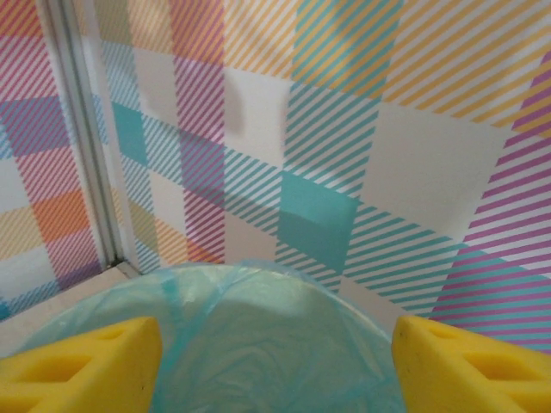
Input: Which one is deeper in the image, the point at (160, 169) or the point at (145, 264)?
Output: I think the point at (145, 264).
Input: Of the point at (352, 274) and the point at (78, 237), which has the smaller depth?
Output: The point at (352, 274) is nearer the lens.
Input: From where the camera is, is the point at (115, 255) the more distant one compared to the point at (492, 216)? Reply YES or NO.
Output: YES.
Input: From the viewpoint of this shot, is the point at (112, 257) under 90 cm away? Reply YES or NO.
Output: YES.
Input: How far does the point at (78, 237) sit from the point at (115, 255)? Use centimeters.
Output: roughly 8.7 cm
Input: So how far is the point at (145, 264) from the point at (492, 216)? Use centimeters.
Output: Roughly 61.2 cm.
